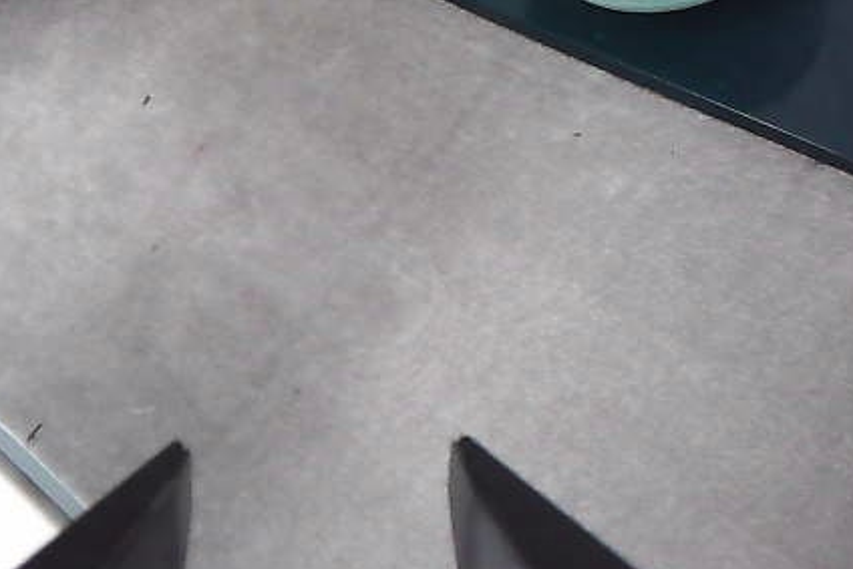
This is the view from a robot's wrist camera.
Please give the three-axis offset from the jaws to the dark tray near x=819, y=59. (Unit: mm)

176 mm to the right, 20 mm up, 218 mm forward

